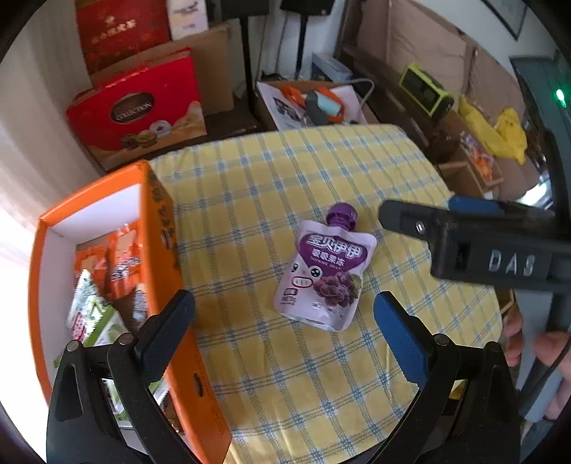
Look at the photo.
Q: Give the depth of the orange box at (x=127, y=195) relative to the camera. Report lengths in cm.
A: Somewhere near 16.9 cm.
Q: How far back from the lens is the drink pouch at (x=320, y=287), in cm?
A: 17.3 cm or so.
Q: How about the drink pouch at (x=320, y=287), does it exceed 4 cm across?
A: yep
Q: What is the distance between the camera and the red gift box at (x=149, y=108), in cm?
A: Maybe 37.5 cm.
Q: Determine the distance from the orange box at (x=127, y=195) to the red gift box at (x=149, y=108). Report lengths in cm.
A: 35.4 cm or so.
